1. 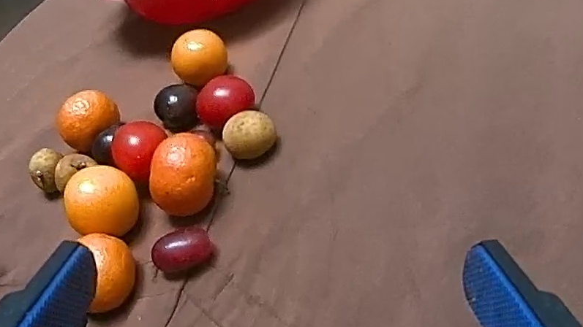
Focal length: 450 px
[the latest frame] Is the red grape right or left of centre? left
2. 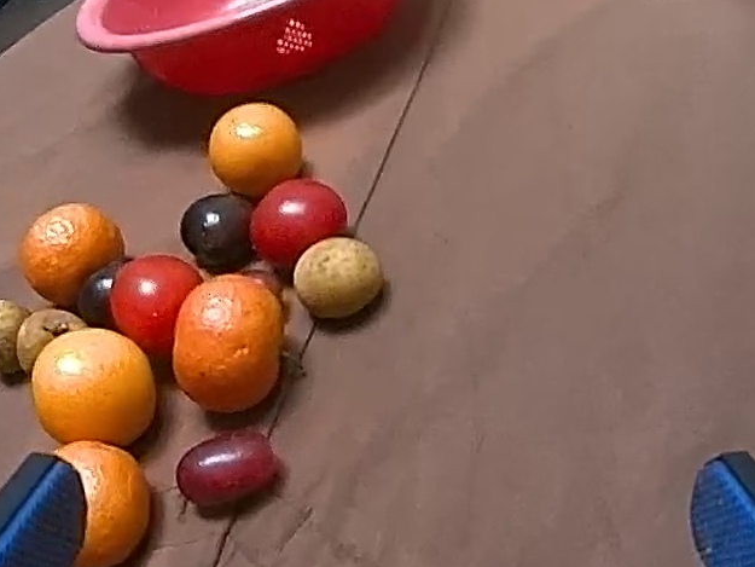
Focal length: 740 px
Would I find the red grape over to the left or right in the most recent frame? left
